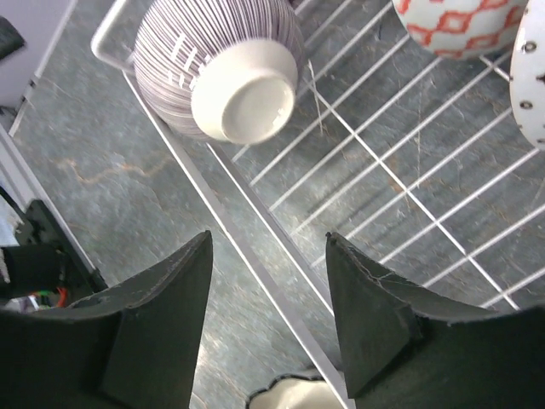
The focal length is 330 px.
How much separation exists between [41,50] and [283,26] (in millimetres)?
458

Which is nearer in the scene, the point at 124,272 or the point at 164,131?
the point at 164,131

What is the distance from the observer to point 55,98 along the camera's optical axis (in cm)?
45.1

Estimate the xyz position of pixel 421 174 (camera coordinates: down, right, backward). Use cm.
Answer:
(-2.4, 11.3, -24.9)

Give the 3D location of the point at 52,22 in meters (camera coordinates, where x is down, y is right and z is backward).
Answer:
(-0.256, -0.309, -0.462)

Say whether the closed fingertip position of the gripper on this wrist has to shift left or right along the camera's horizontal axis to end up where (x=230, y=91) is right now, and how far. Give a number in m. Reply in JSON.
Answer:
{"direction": "left", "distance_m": 0.020}

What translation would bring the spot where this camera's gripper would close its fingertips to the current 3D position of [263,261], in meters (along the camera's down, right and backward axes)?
(0.034, -0.006, -0.154)

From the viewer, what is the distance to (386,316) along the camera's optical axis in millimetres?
70

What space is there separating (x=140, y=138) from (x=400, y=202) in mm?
287

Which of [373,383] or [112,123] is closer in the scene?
[373,383]

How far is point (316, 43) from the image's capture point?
28.9 cm

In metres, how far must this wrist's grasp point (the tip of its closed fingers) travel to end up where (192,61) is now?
0.103

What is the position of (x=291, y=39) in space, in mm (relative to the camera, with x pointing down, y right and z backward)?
(-97, 11, -193)

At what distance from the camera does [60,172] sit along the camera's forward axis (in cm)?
44.1

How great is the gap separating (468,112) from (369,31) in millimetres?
103

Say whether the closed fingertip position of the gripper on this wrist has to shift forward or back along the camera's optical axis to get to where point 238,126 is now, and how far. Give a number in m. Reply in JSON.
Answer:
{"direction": "forward", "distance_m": 0.044}

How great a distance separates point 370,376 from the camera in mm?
81

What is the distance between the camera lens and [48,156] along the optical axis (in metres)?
0.452

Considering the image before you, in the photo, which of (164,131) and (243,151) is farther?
(243,151)

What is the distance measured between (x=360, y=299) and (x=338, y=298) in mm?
29

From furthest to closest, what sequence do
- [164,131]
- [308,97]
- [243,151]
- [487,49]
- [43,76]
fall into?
[43,76] > [243,151] > [308,97] > [164,131] > [487,49]

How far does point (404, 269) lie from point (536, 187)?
0.337ft

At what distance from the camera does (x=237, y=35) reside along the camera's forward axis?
17.2 centimetres

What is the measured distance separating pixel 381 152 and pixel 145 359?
23.7cm

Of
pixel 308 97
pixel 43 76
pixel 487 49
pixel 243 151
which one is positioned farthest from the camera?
pixel 43 76

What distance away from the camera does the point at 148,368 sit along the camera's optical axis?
70mm

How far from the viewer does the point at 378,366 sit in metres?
0.075
